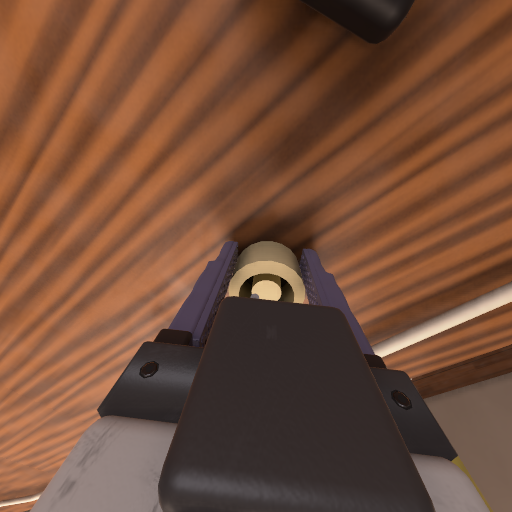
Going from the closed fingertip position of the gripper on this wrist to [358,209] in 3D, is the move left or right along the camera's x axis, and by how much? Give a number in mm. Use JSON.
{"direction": "right", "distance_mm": 66}

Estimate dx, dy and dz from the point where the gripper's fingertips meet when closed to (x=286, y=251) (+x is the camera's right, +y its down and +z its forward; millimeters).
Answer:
(13, -2, -12)

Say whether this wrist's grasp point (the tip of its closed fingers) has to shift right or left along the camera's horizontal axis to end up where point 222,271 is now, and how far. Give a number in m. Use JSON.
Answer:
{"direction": "left", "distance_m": 0.032}

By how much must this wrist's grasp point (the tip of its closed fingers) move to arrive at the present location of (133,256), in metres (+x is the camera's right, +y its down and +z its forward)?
(-0.124, 0.002, 0.014)

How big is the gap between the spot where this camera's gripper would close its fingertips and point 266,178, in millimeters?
60

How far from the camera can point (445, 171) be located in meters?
0.135

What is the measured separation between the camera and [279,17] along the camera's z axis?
0.108 m

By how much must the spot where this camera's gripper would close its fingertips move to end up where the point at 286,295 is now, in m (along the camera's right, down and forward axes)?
(0.014, 0.034, -0.007)

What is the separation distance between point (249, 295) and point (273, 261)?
0.048 m

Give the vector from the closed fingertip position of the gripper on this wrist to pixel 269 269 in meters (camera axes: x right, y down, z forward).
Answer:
(-0.002, 0.011, -0.035)

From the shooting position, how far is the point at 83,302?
0.212 metres

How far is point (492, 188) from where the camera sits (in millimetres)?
137

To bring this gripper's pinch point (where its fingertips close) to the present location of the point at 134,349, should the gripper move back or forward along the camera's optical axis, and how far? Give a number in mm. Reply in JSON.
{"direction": "forward", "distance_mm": 72}

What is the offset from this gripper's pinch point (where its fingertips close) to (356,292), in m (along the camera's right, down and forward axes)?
(0.081, 0.035, 0.015)

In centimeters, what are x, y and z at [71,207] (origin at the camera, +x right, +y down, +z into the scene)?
(-15.3, -4.0, 16.5)

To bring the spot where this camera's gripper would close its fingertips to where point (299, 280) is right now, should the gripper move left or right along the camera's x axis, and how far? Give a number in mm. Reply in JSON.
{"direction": "right", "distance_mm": 19}

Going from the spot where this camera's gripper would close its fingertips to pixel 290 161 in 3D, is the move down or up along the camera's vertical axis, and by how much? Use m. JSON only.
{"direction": "up", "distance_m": 0.064}

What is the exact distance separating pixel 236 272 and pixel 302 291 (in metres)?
0.049

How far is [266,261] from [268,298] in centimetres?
3.3

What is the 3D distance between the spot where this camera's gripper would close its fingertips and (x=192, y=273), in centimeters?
7.5
